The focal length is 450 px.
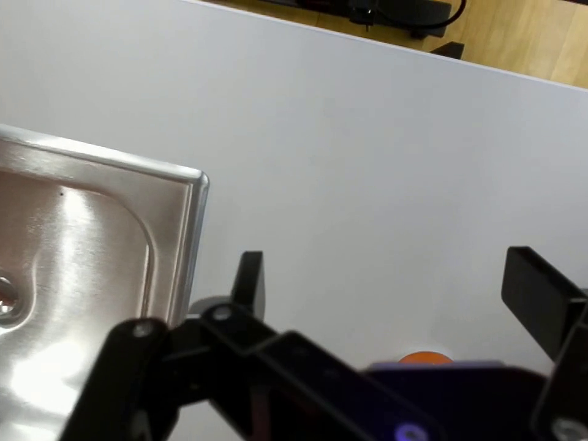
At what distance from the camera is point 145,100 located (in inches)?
12.60

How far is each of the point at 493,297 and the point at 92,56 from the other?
33.7 centimetres

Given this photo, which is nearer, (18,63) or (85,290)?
(18,63)

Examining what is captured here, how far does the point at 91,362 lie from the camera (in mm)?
378

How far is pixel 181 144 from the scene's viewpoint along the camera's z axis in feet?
1.07

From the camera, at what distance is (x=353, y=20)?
1107 millimetres

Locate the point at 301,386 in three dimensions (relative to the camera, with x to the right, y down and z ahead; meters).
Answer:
(0.001, 0.031, 0.084)

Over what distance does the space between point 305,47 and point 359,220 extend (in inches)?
4.95

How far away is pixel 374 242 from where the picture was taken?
0.33 m

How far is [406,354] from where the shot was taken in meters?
0.35

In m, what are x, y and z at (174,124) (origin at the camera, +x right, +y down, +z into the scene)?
(-0.085, -0.069, 0.322)

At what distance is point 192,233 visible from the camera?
13.29 inches

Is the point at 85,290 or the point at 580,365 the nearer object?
the point at 580,365

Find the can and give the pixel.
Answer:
[424,357]

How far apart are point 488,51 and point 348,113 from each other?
1071mm

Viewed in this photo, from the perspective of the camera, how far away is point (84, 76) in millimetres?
320

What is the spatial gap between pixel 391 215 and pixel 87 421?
26.8 centimetres

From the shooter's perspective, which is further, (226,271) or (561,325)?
(226,271)
